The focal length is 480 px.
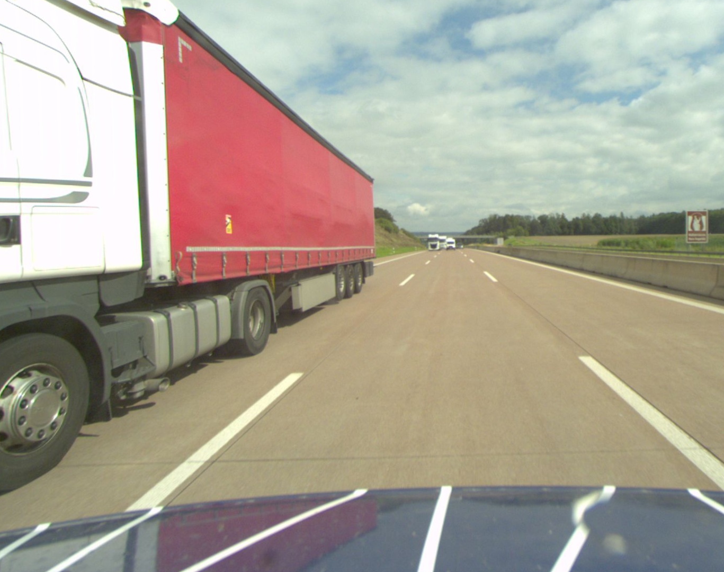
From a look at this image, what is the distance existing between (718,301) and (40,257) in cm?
1214

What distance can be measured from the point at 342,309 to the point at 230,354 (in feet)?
19.6

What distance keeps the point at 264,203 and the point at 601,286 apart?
12.1 meters

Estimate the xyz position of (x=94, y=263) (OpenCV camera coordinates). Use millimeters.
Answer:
(-2085, -203, 4334)

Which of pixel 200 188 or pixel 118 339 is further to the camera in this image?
pixel 200 188

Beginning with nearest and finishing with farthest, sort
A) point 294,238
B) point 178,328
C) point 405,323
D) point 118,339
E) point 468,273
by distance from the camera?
point 118,339 < point 178,328 < point 294,238 < point 405,323 < point 468,273

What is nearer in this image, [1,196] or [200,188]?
[1,196]

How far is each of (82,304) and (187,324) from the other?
145cm

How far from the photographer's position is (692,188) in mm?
47365

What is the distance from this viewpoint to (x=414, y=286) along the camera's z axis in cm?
1785

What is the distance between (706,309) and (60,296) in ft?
37.3

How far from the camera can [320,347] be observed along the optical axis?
26.9 ft

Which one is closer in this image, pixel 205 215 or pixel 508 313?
pixel 205 215

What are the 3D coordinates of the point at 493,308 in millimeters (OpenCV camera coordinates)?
(3260, 550, 11396)

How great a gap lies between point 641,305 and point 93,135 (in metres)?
10.9

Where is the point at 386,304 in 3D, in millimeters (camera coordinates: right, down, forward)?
(772, 484, 13179)

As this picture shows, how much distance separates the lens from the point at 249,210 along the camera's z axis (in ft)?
23.4

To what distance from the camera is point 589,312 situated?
10118 mm

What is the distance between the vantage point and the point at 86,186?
4235 mm

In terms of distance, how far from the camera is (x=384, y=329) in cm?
953

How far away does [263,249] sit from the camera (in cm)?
761

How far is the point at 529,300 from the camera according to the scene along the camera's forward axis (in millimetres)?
12474

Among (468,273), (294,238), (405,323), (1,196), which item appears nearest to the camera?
(1,196)
